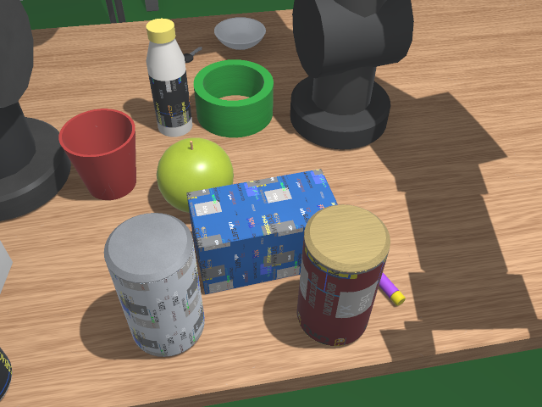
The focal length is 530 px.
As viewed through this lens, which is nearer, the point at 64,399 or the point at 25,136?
the point at 64,399

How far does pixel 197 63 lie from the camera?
2.544 ft

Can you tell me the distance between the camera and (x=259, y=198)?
0.496 meters

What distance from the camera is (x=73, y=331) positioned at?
0.484m

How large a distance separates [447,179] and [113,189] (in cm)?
37.9

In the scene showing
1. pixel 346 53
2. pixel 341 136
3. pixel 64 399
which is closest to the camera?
pixel 64 399

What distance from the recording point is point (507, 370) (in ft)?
4.767

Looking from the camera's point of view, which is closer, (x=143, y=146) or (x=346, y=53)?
(x=346, y=53)

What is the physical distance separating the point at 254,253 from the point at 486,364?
1220 mm

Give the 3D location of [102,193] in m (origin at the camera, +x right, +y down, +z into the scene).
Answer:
(-0.183, -0.011, 0.581)

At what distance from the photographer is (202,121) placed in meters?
0.671

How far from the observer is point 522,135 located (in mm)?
677

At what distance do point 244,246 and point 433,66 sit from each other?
0.466 m

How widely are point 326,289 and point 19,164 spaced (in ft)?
1.193

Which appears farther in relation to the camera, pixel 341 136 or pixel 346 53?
pixel 341 136

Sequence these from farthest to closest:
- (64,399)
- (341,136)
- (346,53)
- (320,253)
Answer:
(341,136)
(346,53)
(64,399)
(320,253)

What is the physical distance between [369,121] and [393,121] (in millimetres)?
70

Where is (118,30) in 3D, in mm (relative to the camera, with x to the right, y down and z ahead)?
(-238, -270, 834)

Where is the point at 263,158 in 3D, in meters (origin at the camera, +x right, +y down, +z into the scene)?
(-0.009, -0.053, 0.641)

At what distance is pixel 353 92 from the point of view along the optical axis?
62.0 centimetres

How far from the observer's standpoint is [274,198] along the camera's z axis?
49.6 centimetres

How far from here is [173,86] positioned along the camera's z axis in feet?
2.005

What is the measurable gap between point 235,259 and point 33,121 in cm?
32.1
